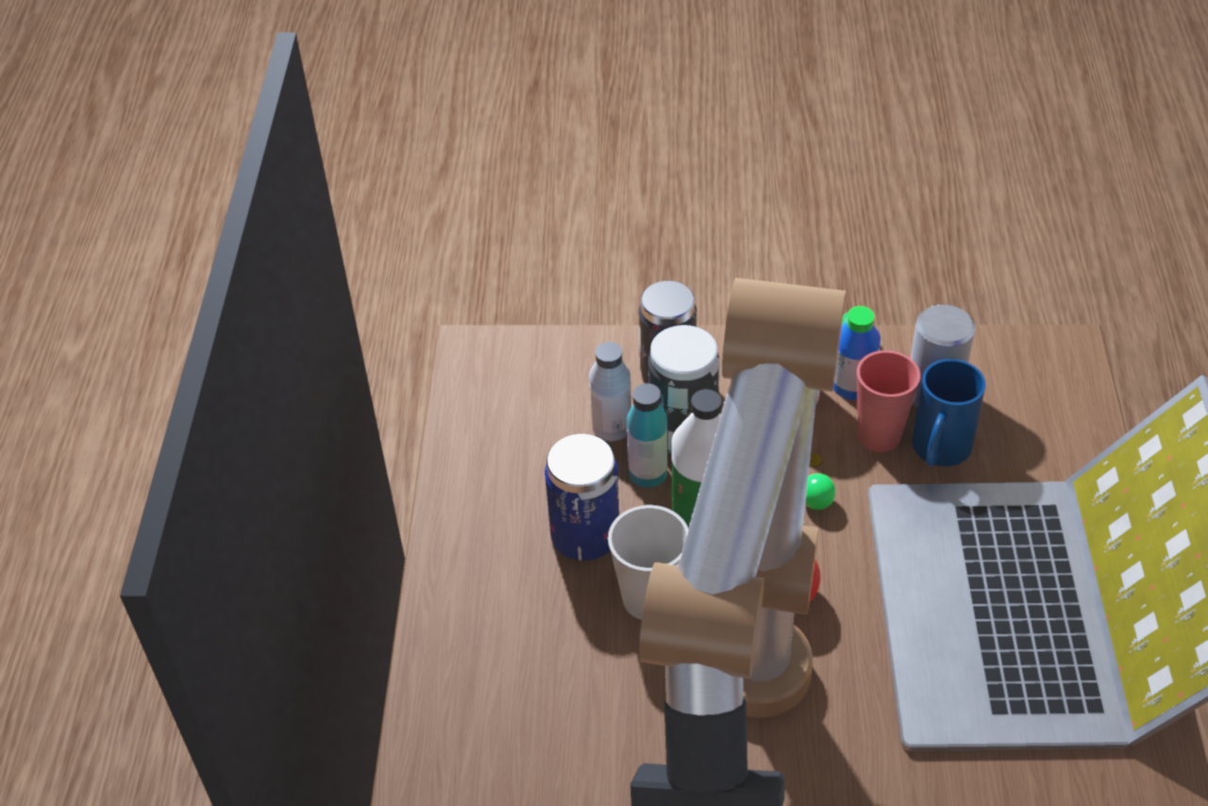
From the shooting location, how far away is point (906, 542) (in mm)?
1754

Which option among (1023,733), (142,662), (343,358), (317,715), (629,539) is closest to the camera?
(1023,733)

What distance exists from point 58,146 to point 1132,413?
2.20 metres

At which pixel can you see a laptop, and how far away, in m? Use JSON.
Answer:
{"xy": [1052, 596], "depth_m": 1.699}

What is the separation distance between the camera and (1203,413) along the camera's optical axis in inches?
64.99

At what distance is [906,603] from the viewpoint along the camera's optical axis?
170.0 cm

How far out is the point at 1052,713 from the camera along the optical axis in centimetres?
160.6

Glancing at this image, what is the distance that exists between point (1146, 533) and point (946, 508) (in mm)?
218

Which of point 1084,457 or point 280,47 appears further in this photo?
point 1084,457

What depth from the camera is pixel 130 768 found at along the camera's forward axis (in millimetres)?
2377

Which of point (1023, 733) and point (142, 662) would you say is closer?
point (1023, 733)

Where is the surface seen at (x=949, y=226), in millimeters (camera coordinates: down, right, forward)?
(-341, 667, 3108)

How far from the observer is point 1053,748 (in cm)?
159.0

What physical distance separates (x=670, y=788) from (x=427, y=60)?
2458 millimetres

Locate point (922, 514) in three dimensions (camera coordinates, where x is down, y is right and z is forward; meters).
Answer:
(0.123, 0.351, 1.778)

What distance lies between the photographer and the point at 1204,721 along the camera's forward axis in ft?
7.78

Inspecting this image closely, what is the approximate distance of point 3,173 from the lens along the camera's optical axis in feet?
10.84

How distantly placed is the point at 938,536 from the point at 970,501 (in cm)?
6.3

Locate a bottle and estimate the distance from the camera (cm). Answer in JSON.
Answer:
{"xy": [854, 349], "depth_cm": 185.0}
